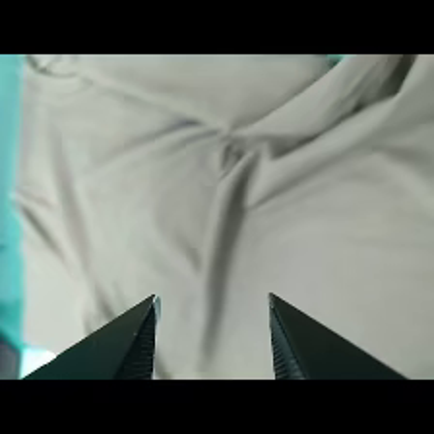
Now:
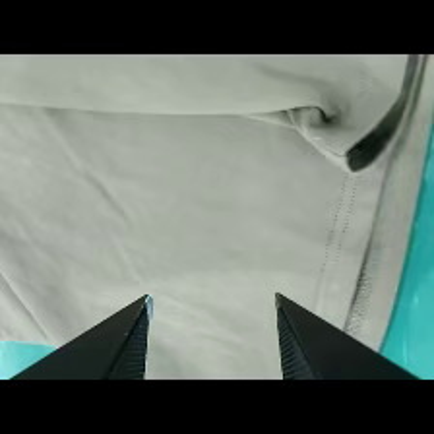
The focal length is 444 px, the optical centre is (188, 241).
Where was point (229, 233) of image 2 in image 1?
hidden
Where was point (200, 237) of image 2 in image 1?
hidden
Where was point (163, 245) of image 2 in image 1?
hidden
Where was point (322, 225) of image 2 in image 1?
out of view
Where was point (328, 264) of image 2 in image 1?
out of view
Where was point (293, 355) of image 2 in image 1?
on the gripper
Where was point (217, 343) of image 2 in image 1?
out of view
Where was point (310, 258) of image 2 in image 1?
out of view
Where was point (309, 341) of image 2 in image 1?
on the gripper
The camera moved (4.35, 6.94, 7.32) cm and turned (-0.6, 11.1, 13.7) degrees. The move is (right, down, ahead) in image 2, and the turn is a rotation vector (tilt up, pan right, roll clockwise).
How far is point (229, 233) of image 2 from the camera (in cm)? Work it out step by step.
In image 1: hidden, so can't triangulate
Estimated depth: about 30.2 cm
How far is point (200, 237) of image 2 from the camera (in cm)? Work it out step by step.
In image 1: hidden, so can't triangulate
Estimated depth: about 31.2 cm
